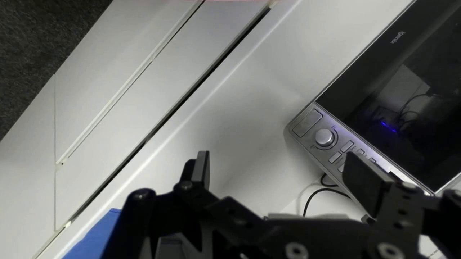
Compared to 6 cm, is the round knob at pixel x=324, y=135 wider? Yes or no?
no
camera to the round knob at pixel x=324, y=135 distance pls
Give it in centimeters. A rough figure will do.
The distance from the camera to the round knob at pixel x=324, y=135 comes out to 47 cm.
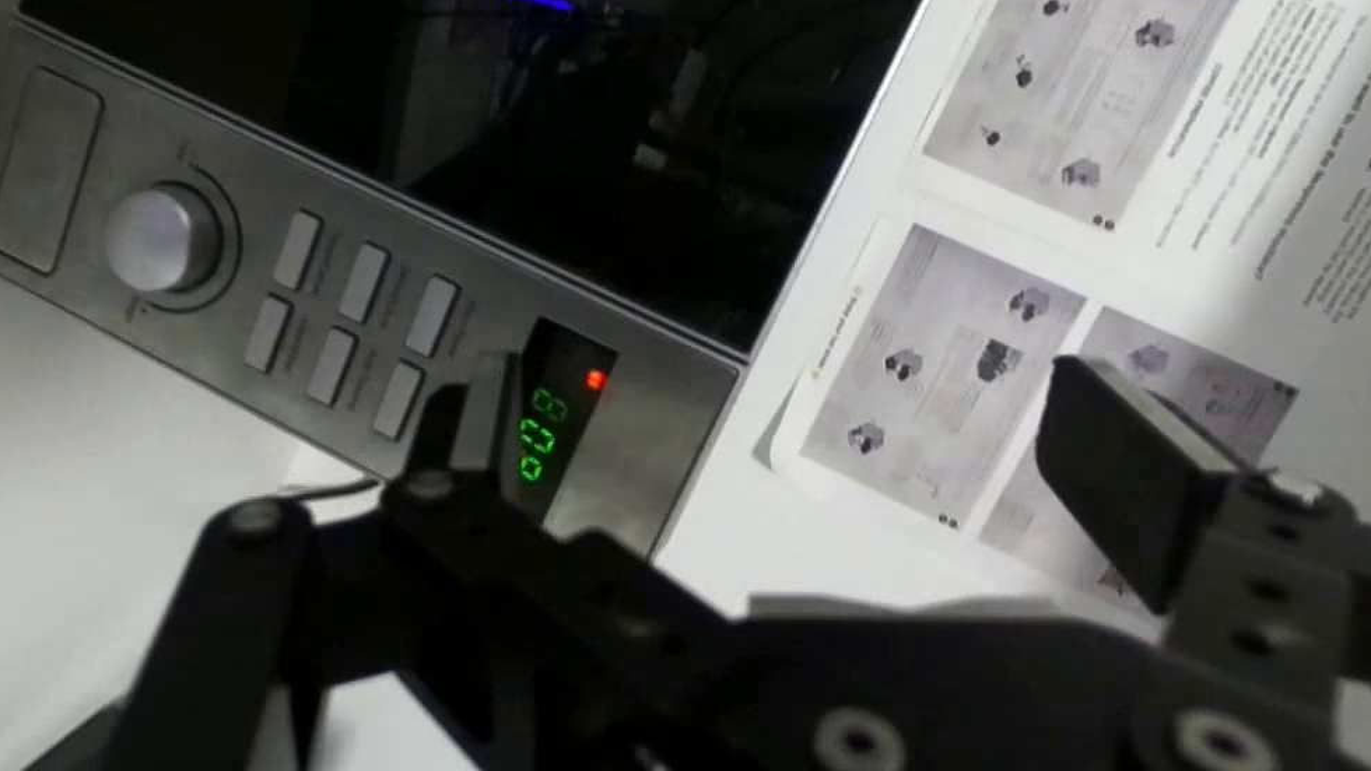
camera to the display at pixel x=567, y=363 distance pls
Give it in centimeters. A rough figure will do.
The distance from the camera to the display at pixel x=567, y=363 comes out to 27 cm.
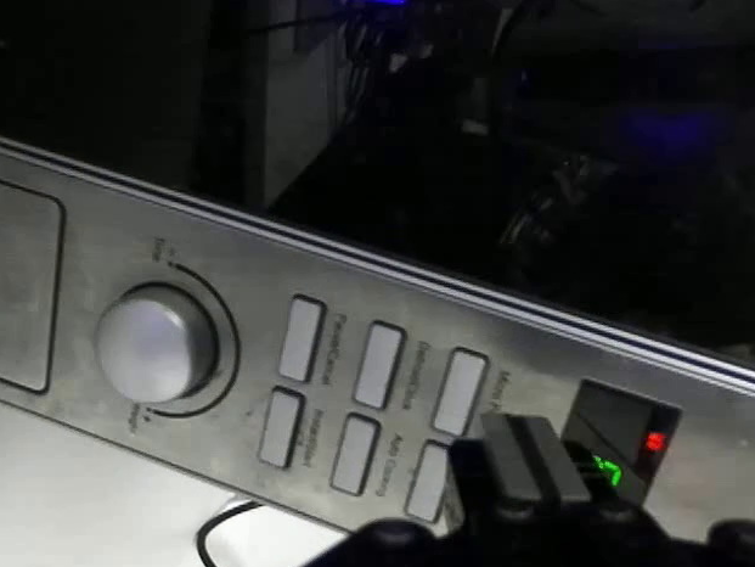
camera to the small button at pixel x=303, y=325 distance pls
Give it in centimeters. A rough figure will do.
The distance from the camera to the small button at pixel x=303, y=325 comes out to 23 cm.
